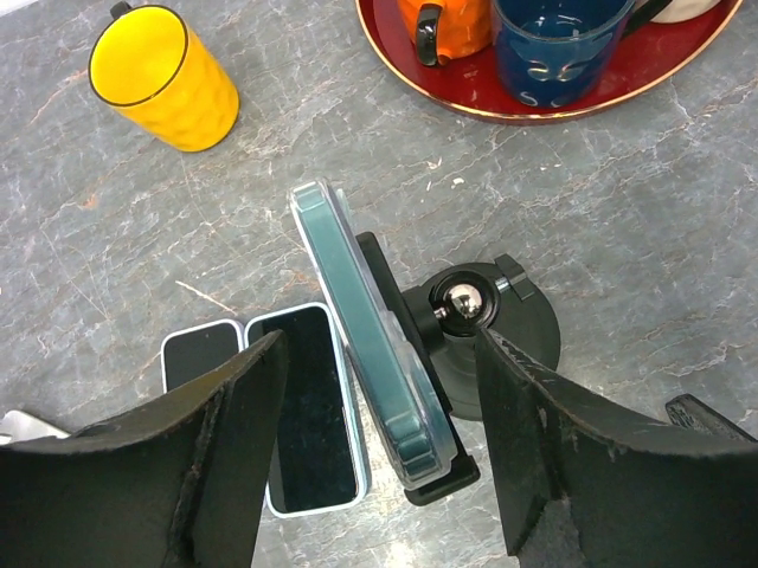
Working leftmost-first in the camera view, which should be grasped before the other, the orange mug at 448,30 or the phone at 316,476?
the phone
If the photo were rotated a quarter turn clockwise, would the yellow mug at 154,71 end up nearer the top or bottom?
top
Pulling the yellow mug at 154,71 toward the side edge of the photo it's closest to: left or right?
left
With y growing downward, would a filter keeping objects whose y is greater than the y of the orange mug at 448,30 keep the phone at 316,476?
yes
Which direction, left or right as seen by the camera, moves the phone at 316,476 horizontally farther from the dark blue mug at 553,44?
left
